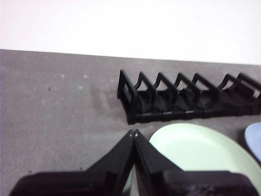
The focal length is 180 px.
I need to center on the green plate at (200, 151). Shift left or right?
right

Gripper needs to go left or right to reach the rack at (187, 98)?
right

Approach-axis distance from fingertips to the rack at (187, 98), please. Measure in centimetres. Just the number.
34.8

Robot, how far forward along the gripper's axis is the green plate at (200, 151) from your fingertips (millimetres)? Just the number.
190

